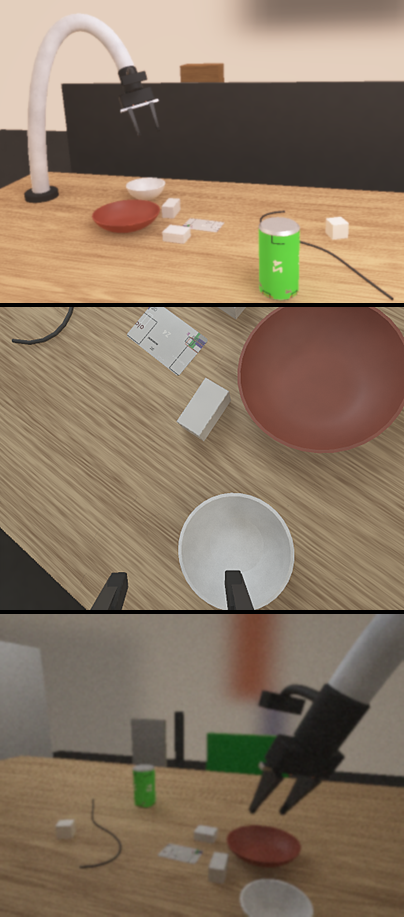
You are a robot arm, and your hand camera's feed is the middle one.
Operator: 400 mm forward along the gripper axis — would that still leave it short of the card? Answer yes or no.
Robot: No.
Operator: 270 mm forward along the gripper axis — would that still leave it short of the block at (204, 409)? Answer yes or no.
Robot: No.
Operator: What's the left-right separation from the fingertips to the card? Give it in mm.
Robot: left: 23
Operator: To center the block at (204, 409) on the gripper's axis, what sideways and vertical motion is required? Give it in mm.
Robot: right: 18; up: 43
